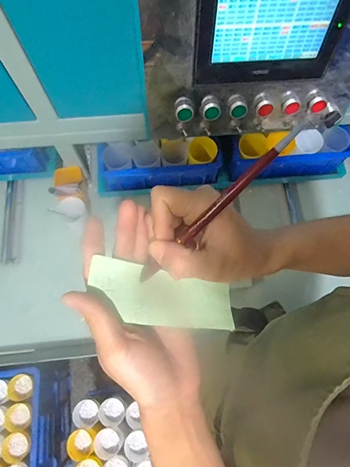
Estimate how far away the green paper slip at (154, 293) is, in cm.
25.7
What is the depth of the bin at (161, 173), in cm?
71.2
